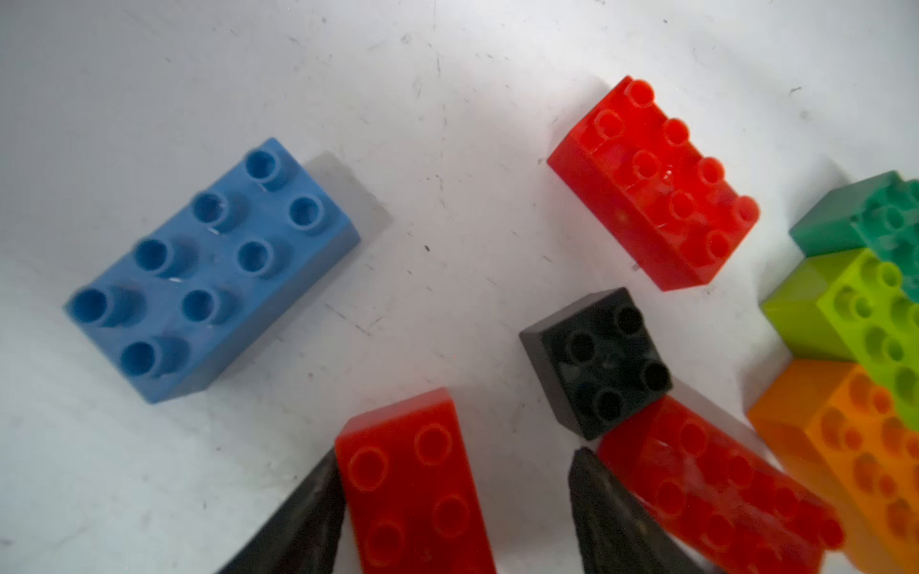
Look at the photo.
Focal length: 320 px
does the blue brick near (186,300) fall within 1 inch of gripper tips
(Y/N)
N
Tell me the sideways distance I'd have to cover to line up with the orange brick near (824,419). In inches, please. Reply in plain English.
Lining my fingers up with the orange brick near (824,419) takes a sideways move of 4.5 inches to the right.
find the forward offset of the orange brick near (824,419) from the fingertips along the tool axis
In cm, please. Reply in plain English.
To be level with the orange brick near (824,419), the gripper must still advance 0.9 centimeters.
